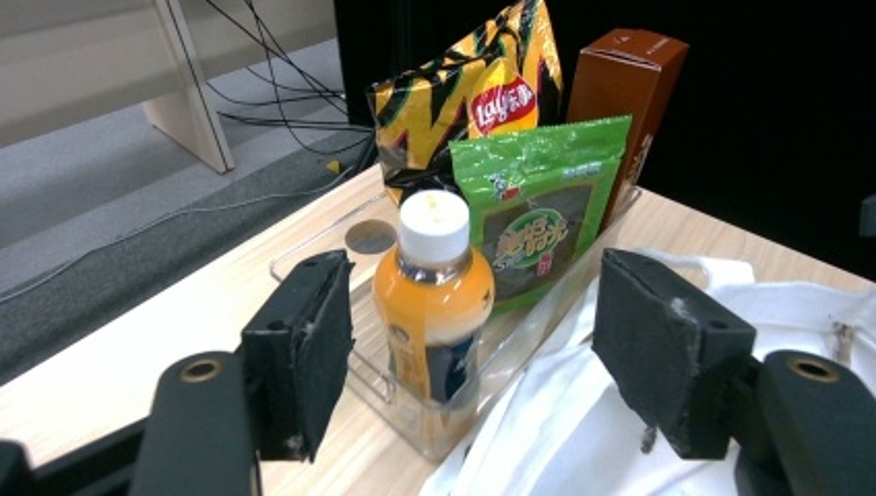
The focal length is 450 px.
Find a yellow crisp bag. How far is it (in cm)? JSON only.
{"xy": [484, 91], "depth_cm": 28.5}
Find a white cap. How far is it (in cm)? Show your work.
Location: (432, 232)
Edges: (433, 191), (433, 263)
Size in the image = 263 − 191 = 72 px
Physical size ≈ 3.2 cm
Depth = focal length × physical size / size in the image = 450 × 3.2 / 72 = 20.0 cm
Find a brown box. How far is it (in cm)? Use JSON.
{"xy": [631, 63], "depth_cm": 26.1}
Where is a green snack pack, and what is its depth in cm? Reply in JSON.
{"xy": [534, 174], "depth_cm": 27.2}
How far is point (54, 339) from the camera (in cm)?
111.7
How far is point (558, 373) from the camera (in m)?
0.257
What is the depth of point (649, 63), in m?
0.258
